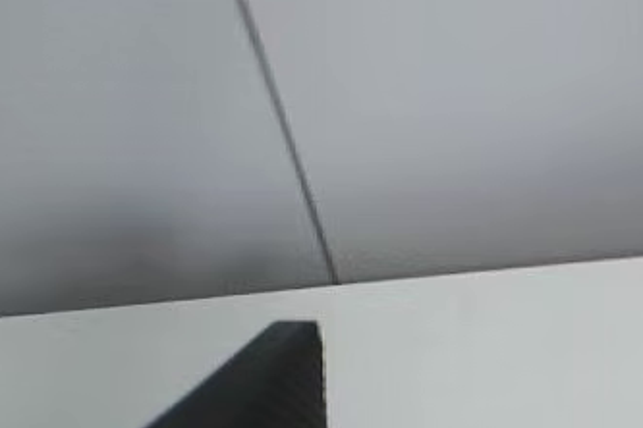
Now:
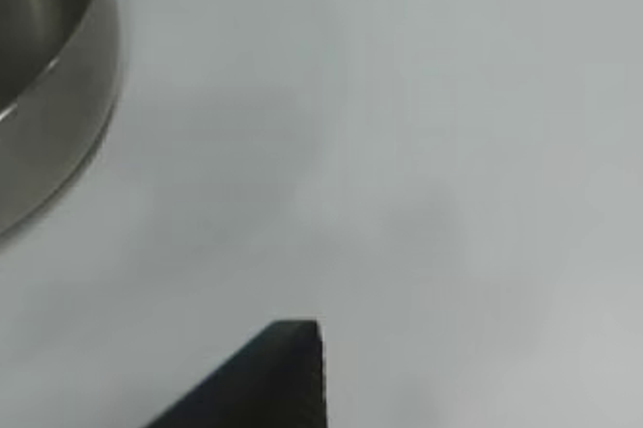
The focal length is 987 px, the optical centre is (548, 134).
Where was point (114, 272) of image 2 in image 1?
out of view
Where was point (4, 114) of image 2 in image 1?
out of view
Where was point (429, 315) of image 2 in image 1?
out of view
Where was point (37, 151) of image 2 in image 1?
out of view
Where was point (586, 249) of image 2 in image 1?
out of view
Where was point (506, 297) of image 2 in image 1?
out of view
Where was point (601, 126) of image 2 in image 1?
out of view
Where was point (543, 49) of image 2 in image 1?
out of view
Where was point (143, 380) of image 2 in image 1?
out of view
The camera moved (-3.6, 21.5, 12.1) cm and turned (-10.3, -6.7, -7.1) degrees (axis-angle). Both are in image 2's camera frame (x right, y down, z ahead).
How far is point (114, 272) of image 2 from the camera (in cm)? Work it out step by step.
Same point in image 1: out of view, so can't triangulate
Depth by eye ≈ 38.3 cm
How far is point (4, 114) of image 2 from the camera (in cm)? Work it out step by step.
Same point in image 1: out of view, so can't triangulate
Depth by eye ≈ 34.4 cm
